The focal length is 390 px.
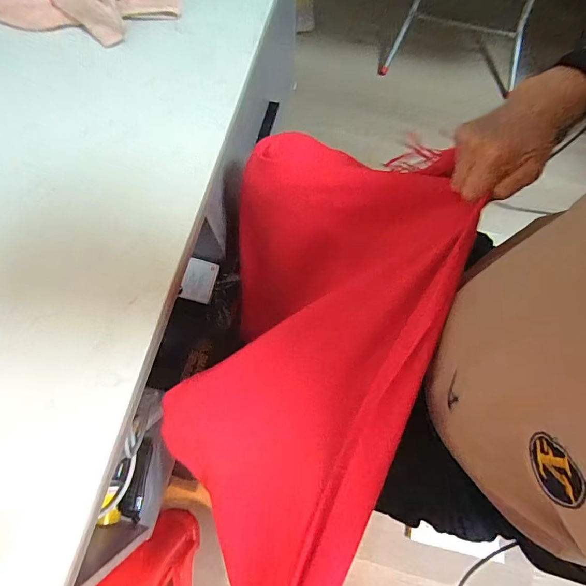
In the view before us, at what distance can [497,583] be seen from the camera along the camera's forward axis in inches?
30.29

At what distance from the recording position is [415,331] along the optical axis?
1.228 feet

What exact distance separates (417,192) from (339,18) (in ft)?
3.480

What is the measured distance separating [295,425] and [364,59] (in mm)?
1206

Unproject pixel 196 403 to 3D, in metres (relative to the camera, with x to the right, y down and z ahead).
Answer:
(-0.112, 0.128, 0.449)

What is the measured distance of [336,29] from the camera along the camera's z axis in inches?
47.49

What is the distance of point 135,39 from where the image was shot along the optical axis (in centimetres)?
57.5

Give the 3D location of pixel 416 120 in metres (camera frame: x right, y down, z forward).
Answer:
(0.350, -0.486, 1.095)

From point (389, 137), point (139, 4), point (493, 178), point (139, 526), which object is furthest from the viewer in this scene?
point (389, 137)

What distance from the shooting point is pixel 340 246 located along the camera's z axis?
1.684 feet

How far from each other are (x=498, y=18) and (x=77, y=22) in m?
1.360

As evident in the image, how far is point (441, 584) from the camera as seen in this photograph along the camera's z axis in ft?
2.516

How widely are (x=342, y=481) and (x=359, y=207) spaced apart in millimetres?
304

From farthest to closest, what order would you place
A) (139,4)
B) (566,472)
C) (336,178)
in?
(139,4), (336,178), (566,472)

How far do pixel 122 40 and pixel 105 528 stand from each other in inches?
28.95

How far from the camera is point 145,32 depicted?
1.906 feet

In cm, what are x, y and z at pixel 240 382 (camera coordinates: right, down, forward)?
(-6.0, 10.2, 44.5)

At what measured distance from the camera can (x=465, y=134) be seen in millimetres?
399

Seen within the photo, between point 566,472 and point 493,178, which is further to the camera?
point 493,178

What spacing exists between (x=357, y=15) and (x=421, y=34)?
25.3 centimetres

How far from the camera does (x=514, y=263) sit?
13.31 inches

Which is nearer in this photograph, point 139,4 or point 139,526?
point 139,4
